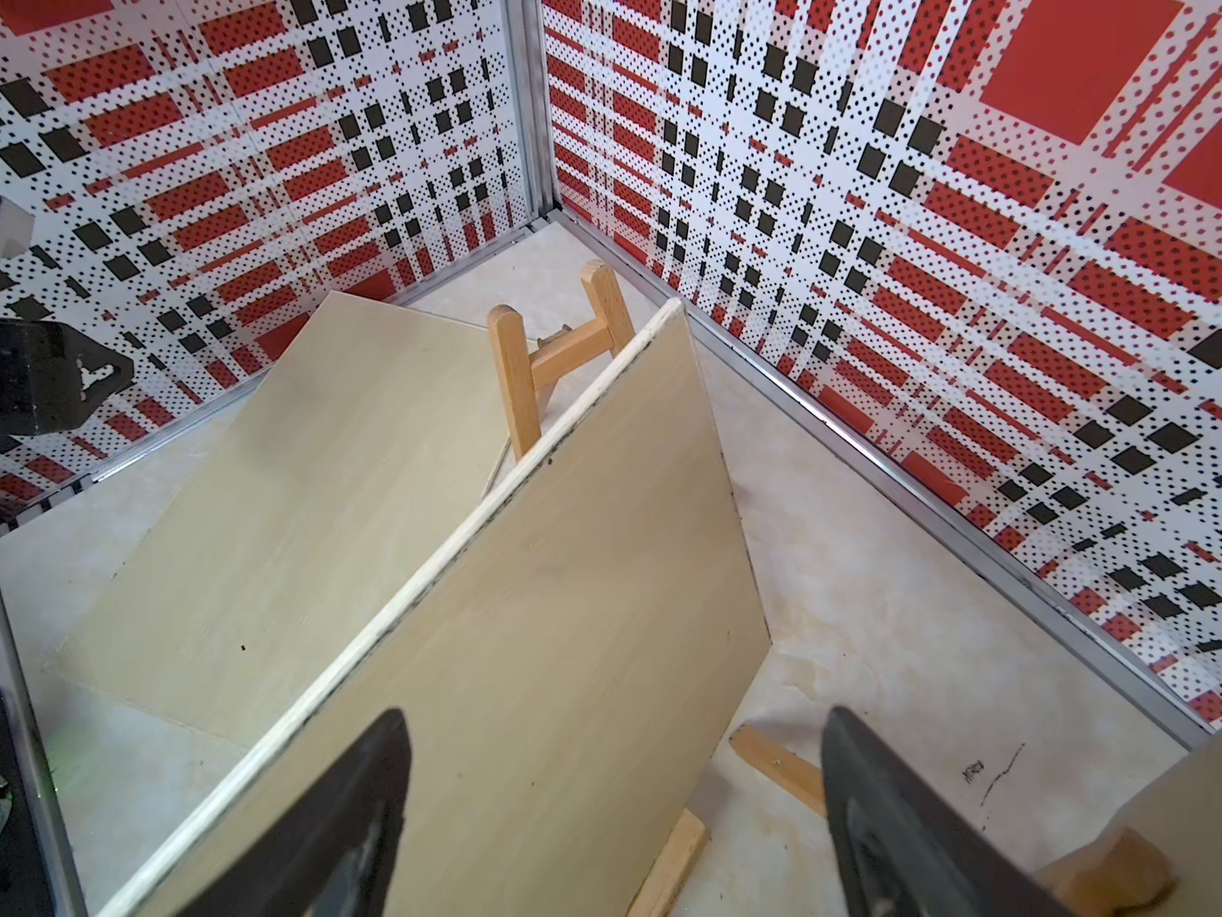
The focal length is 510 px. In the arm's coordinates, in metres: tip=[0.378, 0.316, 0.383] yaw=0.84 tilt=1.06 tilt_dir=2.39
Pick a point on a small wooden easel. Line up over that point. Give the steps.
Small wooden easel: pixel (528, 371)
Where the gripper would land: (594, 794)
Gap right in the picture ≈ -0.049 m
Gap up in the picture ≈ 0.218 m
Picture right, in the arm's axes = (cos(yaw), sin(yaw)) = (cos(0.84), sin(0.84)) = (0.667, 0.745)
Picture up, in the arm's axes = (-sin(yaw), cos(yaw)) = (-0.745, 0.667)
Move = gap right · picture right + gap up · picture up = -0.049 · (0.667, 0.745) + 0.218 · (-0.745, 0.667) = (-0.195, 0.109) m
New position = tip + move = (0.378, 0.316) + (-0.195, 0.109) = (0.183, 0.425) m
Distance to move = √((-0.195)² + 0.109²) = 0.223 m
Already lined up (within 0.02 m)? 0.223 ≥ 0.02, so no
